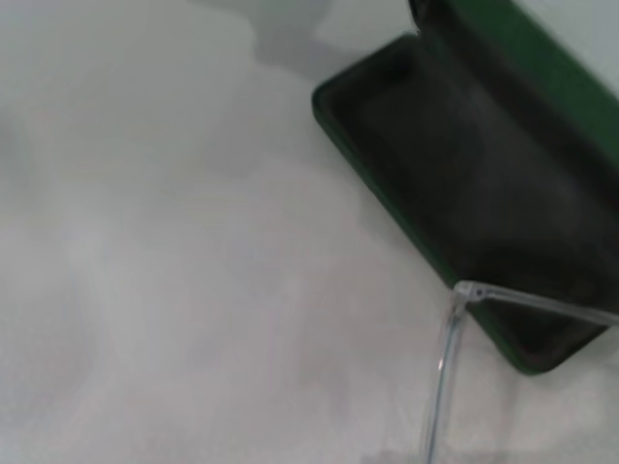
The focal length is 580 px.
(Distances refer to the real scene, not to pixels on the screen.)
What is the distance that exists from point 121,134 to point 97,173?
24 mm

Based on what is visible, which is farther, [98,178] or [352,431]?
[98,178]

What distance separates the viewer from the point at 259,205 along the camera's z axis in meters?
0.280

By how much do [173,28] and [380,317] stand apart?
0.636 ft

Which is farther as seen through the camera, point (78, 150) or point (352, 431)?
point (78, 150)

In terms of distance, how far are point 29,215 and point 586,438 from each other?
0.266 meters

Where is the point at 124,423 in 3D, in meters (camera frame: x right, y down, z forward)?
(-0.080, 0.080, 0.247)

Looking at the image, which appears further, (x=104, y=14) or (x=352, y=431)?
(x=104, y=14)

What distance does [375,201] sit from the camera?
0.910 ft

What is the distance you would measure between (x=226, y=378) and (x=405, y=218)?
0.105m

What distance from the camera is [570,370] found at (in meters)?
0.239

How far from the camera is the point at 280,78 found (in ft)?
1.002

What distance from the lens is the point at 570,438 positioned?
231 millimetres

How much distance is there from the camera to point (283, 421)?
0.243m

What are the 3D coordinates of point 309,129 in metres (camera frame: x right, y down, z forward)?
(-0.003, -0.052, 0.294)

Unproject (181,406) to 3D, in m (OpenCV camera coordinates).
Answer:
(-0.057, 0.073, 0.248)

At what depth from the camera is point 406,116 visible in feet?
0.916

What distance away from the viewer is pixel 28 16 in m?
0.332

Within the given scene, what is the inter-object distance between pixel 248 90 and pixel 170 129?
0.146 ft

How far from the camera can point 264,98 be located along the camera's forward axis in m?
0.302

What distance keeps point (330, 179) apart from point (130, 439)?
0.145 m
